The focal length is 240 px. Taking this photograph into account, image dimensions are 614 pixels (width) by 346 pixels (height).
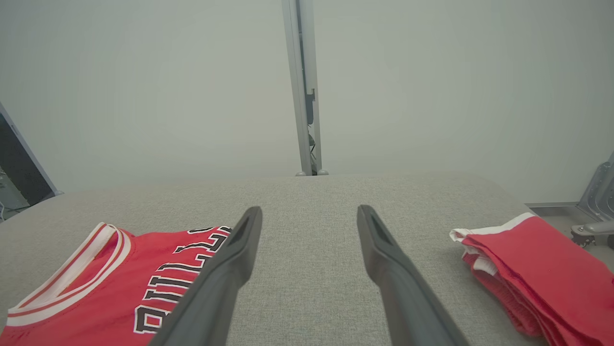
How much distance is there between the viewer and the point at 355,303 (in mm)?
238

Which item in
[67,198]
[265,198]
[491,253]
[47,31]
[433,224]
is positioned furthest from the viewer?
[47,31]

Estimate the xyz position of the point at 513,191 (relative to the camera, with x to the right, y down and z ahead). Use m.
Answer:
(0.714, -0.002, 0.791)

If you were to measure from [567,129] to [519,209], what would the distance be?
592mm

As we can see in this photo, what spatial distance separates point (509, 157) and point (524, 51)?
1.002 feet

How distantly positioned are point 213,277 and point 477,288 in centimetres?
27.8

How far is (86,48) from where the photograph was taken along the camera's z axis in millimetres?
645

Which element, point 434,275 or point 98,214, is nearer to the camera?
point 434,275

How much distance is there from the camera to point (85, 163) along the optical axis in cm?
83.2

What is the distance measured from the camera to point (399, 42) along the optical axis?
607 millimetres

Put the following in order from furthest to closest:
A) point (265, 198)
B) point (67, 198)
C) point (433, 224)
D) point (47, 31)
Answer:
point (47, 31) → point (67, 198) → point (265, 198) → point (433, 224)

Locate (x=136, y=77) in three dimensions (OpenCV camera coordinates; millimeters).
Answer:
(-499, -338, 684)

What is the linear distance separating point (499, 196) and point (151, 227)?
1.915 feet

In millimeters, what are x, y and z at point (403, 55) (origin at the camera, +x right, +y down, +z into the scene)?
(261, -363, 622)

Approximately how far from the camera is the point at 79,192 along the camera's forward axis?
0.570m

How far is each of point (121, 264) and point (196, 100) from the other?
1.899ft

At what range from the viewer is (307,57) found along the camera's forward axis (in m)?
0.646

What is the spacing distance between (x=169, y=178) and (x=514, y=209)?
0.955 metres

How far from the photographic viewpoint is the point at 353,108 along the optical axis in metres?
0.703

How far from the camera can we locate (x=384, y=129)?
2.386ft

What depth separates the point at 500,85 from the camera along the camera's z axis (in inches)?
24.96

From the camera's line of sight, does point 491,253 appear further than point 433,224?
No

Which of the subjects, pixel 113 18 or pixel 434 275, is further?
pixel 113 18
